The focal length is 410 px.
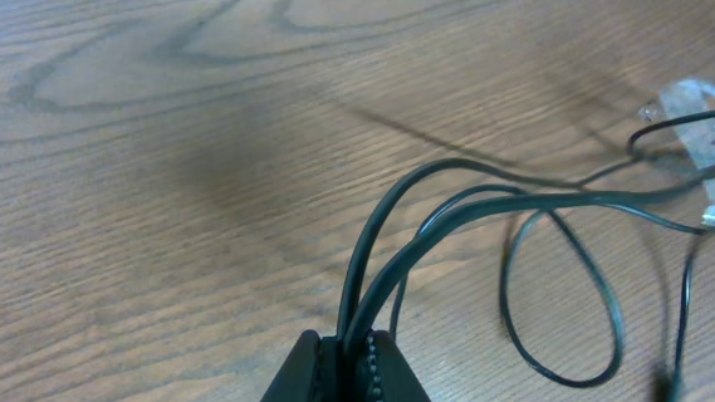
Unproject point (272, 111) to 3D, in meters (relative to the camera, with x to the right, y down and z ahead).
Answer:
(-0.067, -0.070, 0.321)

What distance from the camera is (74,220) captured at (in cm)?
27.8

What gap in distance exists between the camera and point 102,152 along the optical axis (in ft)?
0.96

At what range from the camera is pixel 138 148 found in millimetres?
298

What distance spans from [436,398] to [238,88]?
0.893ft

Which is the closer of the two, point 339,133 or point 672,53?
point 339,133

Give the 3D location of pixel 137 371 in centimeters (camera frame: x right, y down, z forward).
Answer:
(-14.2, 11.0, 25.6)

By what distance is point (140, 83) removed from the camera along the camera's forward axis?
1.027ft

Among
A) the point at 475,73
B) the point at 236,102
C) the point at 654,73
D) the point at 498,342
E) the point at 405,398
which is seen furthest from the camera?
the point at 654,73

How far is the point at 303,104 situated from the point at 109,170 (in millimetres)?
151

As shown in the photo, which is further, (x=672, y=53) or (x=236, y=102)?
(x=672, y=53)

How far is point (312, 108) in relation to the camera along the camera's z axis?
1.067ft

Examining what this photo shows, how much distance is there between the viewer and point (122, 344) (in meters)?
0.26

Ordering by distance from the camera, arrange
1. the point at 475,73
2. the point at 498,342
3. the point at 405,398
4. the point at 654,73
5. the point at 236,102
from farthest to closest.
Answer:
the point at 654,73
the point at 475,73
the point at 236,102
the point at 498,342
the point at 405,398

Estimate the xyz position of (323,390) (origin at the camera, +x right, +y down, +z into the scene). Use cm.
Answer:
(-0.7, 3.6, 7.7)

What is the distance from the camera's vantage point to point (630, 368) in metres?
0.30

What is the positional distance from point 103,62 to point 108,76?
1.3cm

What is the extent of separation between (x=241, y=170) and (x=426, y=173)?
0.14 meters

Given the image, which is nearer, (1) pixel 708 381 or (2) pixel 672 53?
(1) pixel 708 381

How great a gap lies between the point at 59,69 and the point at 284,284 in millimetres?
241

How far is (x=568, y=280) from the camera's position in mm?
311

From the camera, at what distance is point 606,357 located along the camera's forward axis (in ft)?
0.97

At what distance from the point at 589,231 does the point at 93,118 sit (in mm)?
392
